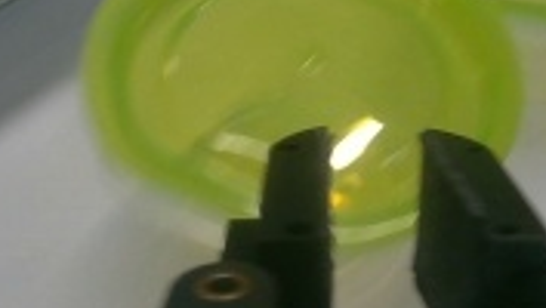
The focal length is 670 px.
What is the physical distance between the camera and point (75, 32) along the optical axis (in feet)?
0.82

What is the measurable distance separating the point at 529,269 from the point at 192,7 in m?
0.13

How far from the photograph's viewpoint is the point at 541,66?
25.8 cm

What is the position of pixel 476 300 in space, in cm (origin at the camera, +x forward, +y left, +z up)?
(8.2, -2.6, -1.9)

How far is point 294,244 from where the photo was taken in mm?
85

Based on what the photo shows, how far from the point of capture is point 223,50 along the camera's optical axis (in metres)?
0.18

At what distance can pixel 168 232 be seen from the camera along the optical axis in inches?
8.06

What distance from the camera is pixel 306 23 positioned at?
18.7 centimetres

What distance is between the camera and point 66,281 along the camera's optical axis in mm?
193

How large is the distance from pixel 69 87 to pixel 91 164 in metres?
0.03

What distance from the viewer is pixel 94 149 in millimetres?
222

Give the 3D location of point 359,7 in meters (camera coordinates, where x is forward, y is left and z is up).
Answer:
(0.187, -0.024, 0.040)

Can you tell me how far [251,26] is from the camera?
0.609ft

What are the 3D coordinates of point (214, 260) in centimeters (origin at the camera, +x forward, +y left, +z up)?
(20.0, 1.7, -3.2)

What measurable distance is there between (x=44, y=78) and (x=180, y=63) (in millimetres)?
79

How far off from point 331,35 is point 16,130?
10.8cm

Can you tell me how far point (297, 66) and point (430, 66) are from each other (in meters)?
0.04

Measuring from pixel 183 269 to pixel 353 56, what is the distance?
0.08m
